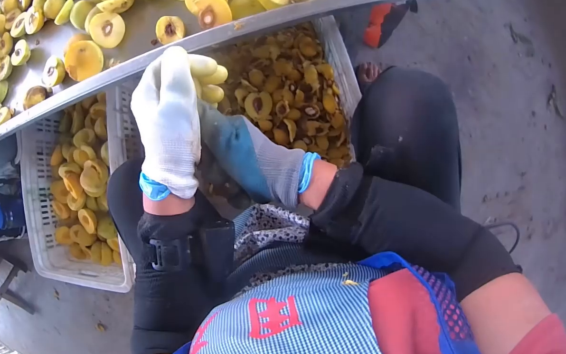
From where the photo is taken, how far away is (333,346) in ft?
0.572

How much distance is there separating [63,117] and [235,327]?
81.2 cm

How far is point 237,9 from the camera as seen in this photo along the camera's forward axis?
332 millimetres

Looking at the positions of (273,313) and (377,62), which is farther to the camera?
(377,62)

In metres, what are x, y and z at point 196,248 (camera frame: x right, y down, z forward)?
(-0.087, 0.076, 0.291)

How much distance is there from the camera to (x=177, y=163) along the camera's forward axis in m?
0.257

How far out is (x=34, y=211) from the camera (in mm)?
580

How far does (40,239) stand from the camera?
23.21 inches

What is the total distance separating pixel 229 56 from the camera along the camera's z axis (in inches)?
25.04

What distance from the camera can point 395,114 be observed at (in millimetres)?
287

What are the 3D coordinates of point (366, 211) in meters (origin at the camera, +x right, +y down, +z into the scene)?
(0.075, 0.032, 0.255)

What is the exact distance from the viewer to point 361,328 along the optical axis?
0.177 meters

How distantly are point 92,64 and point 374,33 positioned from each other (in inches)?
25.04

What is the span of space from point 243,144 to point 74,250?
756 mm

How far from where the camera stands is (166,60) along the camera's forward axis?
0.802 ft

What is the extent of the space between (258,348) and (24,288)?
142.7 centimetres

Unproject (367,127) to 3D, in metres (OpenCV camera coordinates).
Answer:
(0.101, -0.055, 0.332)

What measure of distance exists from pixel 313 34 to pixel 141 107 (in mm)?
516

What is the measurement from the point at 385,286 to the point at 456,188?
0.157 metres
